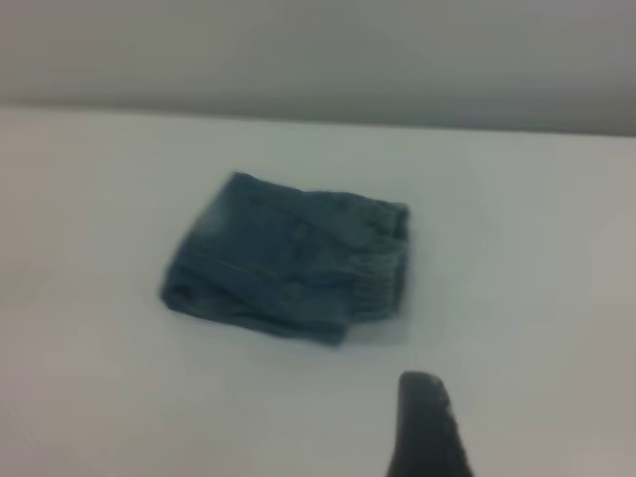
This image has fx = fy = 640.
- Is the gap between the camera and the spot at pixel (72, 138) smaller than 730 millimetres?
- No.
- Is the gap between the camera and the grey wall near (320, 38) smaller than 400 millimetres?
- No.
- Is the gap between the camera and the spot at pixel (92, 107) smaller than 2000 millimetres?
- Yes.
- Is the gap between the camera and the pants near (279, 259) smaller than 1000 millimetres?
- Yes.
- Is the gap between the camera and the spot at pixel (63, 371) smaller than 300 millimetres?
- No.
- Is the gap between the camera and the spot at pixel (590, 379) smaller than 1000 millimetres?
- Yes.
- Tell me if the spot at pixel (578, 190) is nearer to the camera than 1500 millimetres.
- Yes.
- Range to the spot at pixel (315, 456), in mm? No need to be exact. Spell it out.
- Five hundred eighty-eight millimetres.
